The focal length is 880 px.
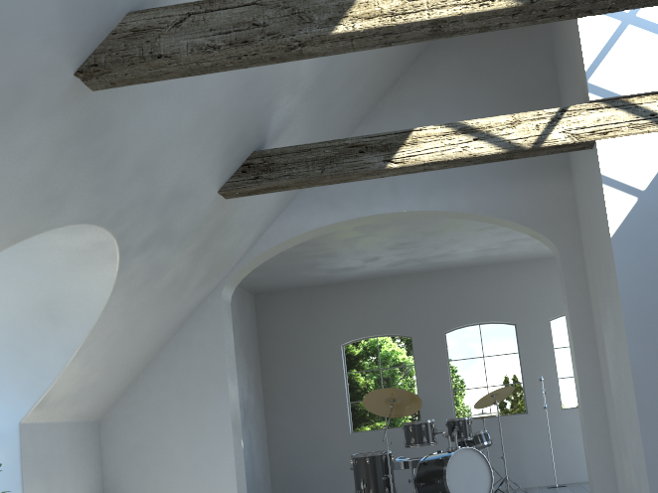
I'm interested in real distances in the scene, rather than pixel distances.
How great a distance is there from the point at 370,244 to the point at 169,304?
3586 millimetres

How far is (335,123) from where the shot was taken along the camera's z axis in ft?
21.1

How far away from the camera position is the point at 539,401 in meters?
11.2

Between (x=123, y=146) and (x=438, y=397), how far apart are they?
7.85 meters

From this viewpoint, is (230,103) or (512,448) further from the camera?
(512,448)

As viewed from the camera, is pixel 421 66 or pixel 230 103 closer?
pixel 230 103

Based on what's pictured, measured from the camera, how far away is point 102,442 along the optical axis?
674 centimetres

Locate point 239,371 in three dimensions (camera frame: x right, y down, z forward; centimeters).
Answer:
(-110, 153, 1082)

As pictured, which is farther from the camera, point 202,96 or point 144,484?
point 144,484

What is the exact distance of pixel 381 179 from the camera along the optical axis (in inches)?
265

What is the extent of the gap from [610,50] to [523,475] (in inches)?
280

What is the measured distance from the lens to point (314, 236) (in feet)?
22.9

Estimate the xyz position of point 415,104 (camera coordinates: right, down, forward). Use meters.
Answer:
(0.67, -1.09, 6.80)

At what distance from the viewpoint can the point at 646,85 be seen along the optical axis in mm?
5246

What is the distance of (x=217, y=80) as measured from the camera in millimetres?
4645

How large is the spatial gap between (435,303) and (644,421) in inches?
267

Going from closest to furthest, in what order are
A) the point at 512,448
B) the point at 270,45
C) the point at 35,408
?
the point at 270,45
the point at 35,408
the point at 512,448

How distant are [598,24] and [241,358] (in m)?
6.84

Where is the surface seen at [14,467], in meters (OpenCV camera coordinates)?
(-1.96, 1.38, 5.59)

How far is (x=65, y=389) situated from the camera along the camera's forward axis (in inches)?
230

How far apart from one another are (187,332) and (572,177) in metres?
3.13

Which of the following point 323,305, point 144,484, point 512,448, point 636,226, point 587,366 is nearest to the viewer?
point 636,226

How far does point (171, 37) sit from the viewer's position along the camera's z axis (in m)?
3.64
